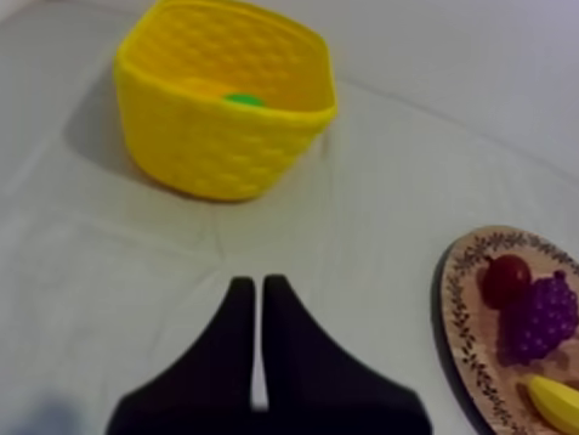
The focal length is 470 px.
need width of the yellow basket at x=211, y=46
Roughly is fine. 17 cm.
